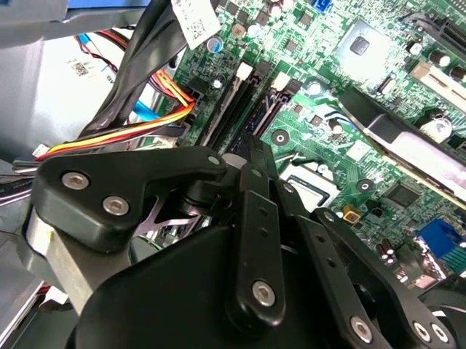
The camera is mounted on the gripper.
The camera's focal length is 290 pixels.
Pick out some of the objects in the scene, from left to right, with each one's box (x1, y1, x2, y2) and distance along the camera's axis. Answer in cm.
1. yellow and red wire: [36, 33, 195, 161]; 14.2 cm
2. black cable bundle: [80, 0, 186, 136]; 10.9 cm
3. green circuit board: [175, 0, 466, 246]; 16.7 cm

